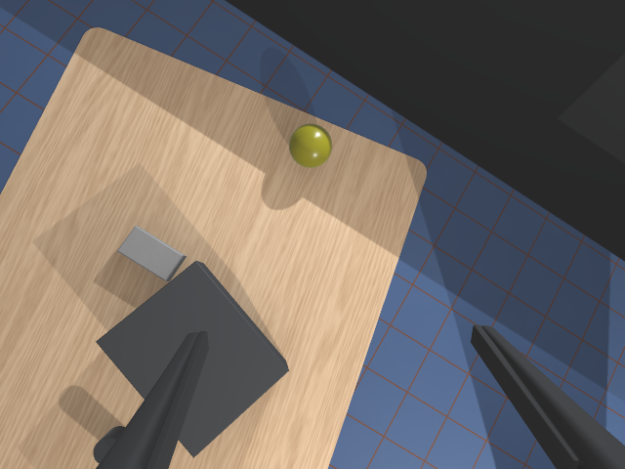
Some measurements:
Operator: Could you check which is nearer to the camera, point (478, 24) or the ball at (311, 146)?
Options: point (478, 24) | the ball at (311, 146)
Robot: the ball at (311, 146)
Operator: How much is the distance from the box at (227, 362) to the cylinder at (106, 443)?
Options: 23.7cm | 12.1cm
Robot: 12.1cm
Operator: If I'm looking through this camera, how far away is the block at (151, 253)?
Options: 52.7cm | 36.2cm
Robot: 36.2cm
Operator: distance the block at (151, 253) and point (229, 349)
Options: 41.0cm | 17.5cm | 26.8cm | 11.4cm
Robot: 11.4cm
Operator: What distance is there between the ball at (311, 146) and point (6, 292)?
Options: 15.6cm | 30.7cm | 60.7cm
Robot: 30.7cm
